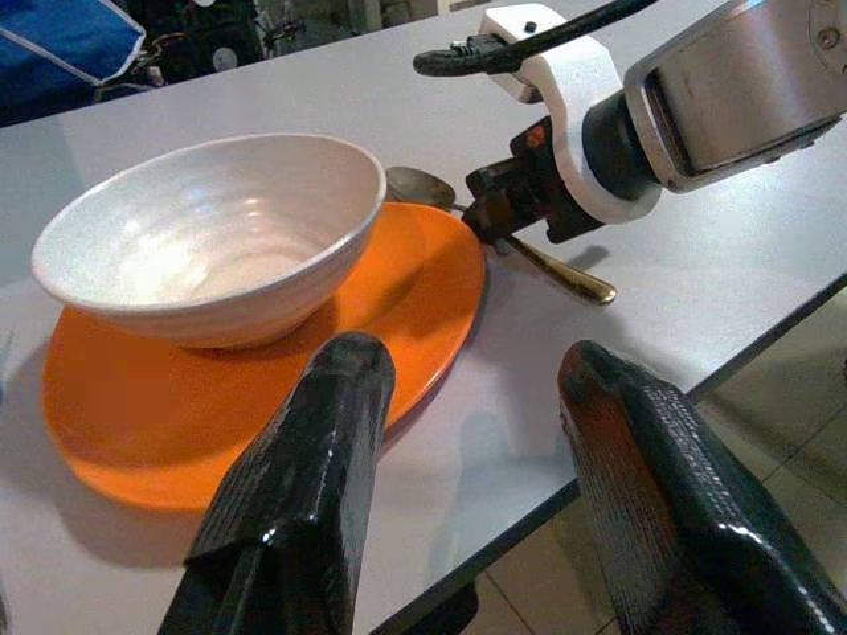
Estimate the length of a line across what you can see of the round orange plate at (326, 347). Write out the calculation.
True size ≈ 18.7 cm
Edges: (51, 438), (482, 296)
Size in pixels = √((482 - 51)² + (438 - 296)²) = 454 px
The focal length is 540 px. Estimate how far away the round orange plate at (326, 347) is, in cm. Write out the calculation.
Depth = focal length · true size / size in pixels = 540 · 18.7 / 454 = 22.2 cm
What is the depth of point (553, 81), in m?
0.22
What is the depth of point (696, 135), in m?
0.19
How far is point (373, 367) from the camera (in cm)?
8.8
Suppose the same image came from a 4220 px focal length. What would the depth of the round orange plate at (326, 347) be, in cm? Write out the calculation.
Depth = focal length · true size / size in pixels = 4220 · 18.7 / 454 = 173.8 cm
